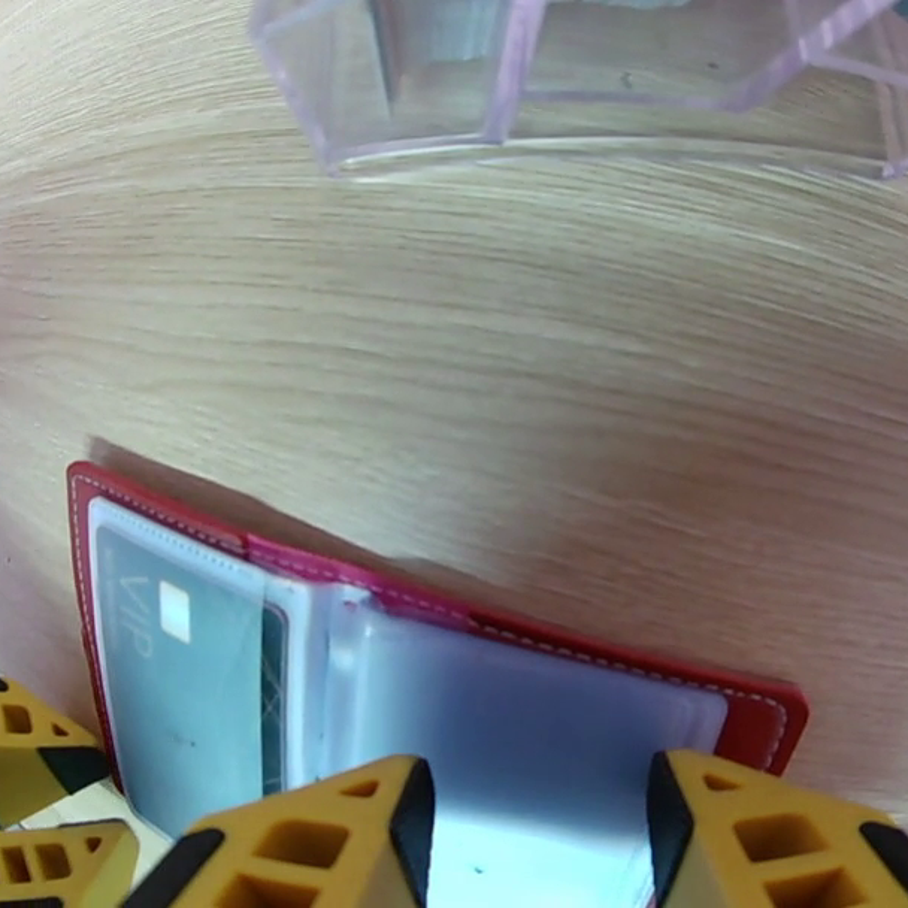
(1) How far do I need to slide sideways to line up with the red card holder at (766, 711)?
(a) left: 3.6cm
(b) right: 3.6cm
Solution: (b)
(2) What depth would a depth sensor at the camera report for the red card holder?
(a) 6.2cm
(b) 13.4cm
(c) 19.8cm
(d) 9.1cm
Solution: (d)
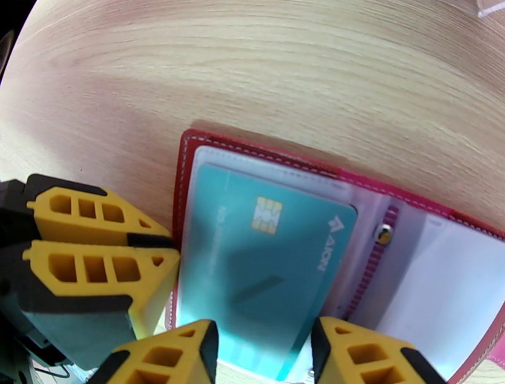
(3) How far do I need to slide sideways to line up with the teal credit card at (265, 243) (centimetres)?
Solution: left: 0.1cm
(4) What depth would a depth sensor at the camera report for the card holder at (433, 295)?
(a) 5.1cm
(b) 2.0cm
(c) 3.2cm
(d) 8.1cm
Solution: (d)
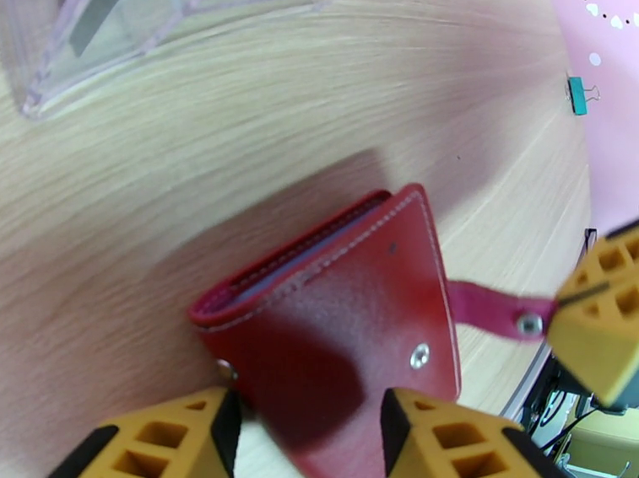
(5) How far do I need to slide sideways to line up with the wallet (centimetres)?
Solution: right: 0.7cm
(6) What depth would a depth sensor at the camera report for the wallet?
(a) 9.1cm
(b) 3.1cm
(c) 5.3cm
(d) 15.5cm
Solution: (a)
